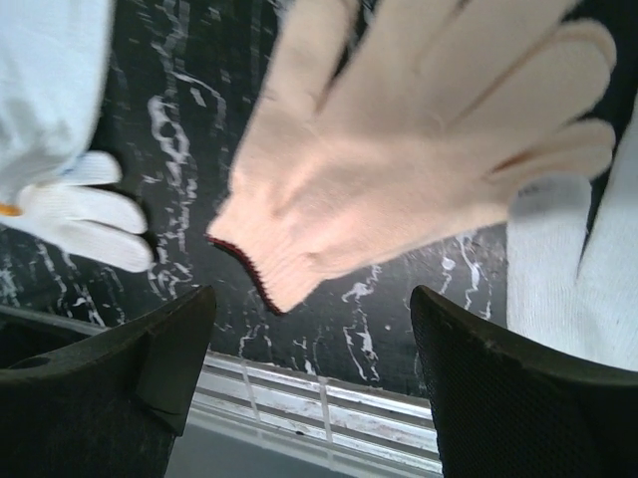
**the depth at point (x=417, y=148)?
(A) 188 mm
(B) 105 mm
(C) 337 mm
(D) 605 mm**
(A)

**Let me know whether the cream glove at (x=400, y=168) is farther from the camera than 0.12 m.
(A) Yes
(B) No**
(A)

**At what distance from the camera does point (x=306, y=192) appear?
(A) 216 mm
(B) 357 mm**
(A)

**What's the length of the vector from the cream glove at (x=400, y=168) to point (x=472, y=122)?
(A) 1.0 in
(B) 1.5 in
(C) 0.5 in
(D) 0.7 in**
(B)

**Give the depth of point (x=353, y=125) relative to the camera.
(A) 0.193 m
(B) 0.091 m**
(A)

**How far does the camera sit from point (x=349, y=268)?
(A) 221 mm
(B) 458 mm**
(A)

